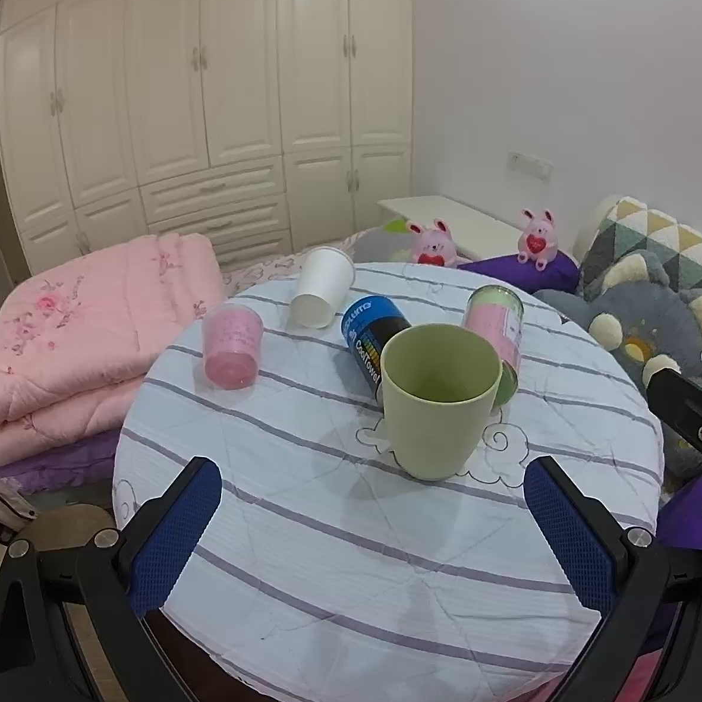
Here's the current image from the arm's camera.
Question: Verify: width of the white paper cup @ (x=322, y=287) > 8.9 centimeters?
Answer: no

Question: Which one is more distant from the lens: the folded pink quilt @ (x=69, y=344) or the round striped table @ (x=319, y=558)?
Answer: the folded pink quilt

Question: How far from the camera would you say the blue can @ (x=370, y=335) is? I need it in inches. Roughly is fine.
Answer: 13 inches

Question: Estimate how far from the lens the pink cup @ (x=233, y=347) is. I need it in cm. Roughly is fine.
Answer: 33 centimeters

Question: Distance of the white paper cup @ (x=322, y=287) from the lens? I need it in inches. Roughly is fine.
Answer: 16 inches

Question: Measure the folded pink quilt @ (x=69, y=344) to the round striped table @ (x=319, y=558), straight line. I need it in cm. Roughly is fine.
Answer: 84 centimeters

